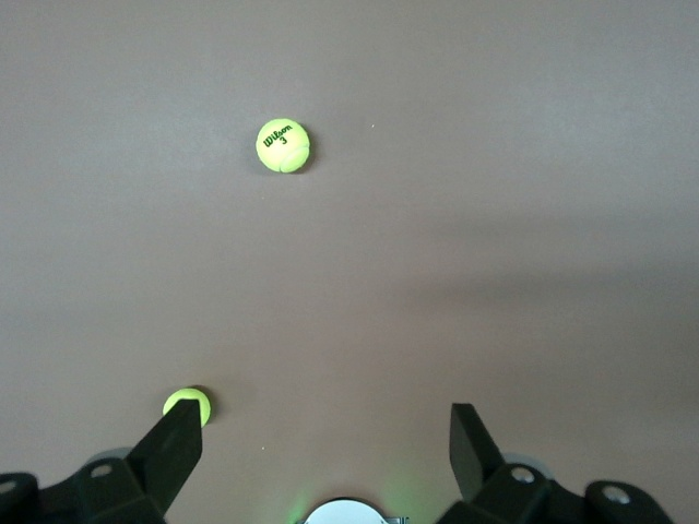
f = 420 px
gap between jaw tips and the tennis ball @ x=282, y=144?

roughly 430 mm

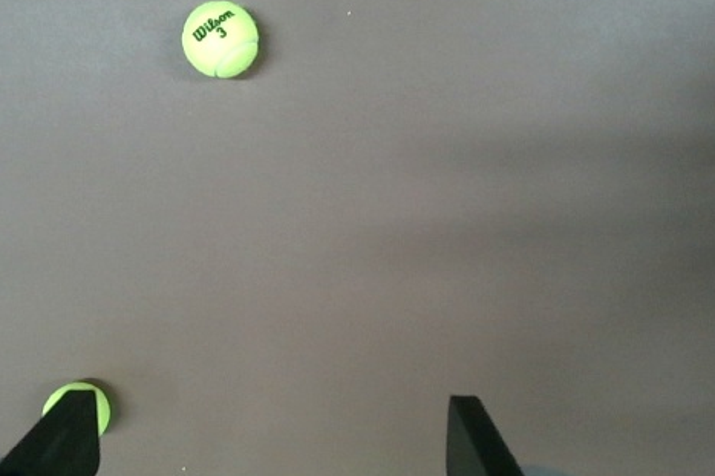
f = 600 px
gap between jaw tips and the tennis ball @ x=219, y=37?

roughly 415 mm

